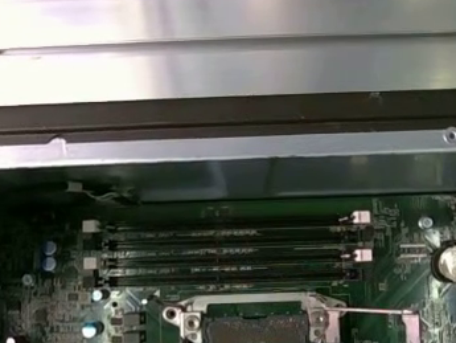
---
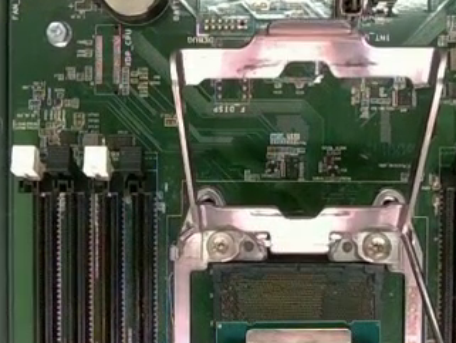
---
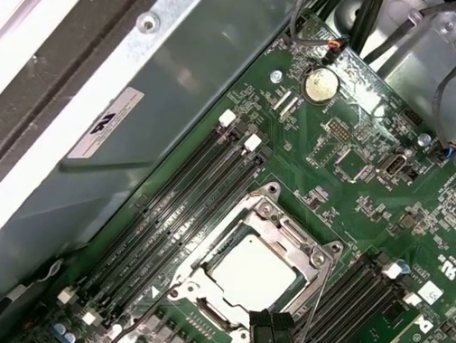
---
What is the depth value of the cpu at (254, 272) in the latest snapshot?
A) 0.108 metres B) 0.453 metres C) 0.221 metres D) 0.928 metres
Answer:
C) 0.221 metres
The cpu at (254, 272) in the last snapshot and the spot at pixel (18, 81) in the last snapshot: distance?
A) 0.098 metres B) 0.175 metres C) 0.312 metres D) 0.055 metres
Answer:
B) 0.175 metres
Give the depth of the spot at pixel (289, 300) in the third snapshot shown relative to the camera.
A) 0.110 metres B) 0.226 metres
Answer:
B) 0.226 metres
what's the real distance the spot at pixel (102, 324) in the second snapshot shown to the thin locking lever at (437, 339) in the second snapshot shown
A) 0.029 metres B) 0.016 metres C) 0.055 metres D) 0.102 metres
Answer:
D) 0.102 metres
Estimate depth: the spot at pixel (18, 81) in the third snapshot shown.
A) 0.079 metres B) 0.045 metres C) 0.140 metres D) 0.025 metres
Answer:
A) 0.079 metres
